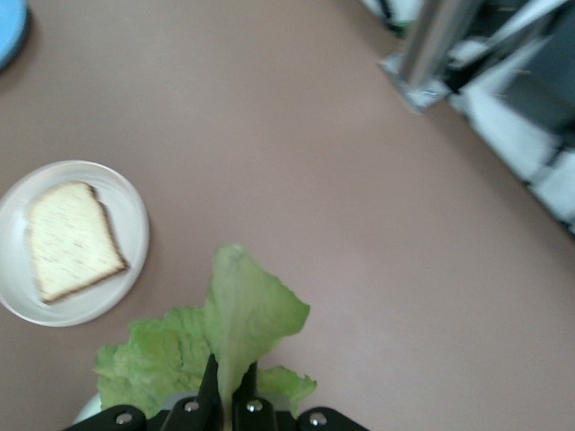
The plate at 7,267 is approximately 198 mm in width.
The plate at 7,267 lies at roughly 453 mm from the camera.
